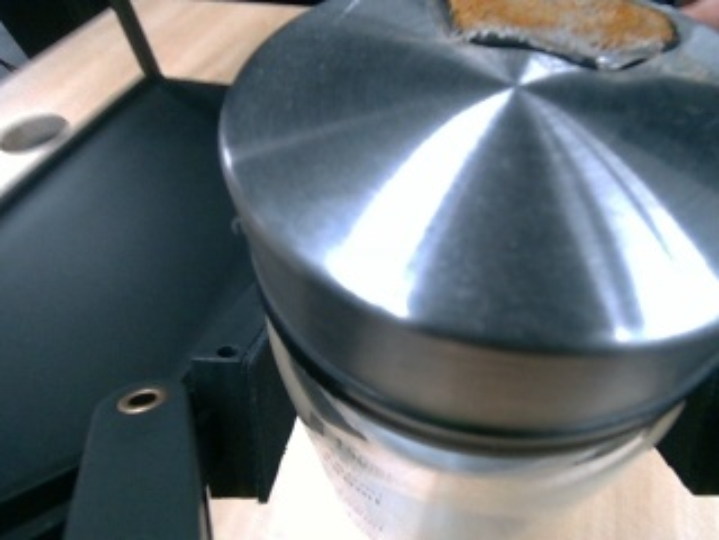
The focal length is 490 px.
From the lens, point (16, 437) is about 23.2 centimetres away.
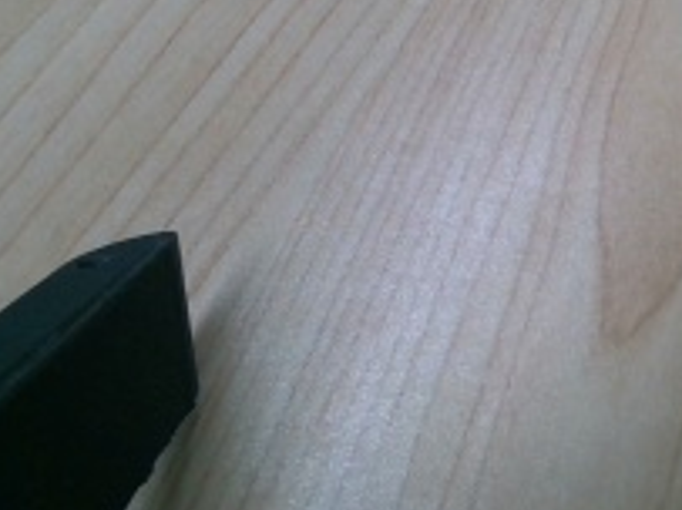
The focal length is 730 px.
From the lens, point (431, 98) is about 14.5 centimetres away.
